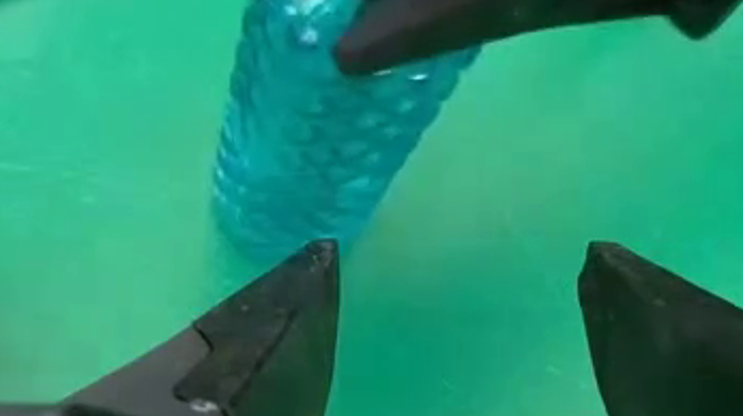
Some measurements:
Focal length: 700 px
The hand-frame displacement from the fingertips to the blue textured vase near (321, 99) is 24 mm left, 13 mm up and 54 mm forward.
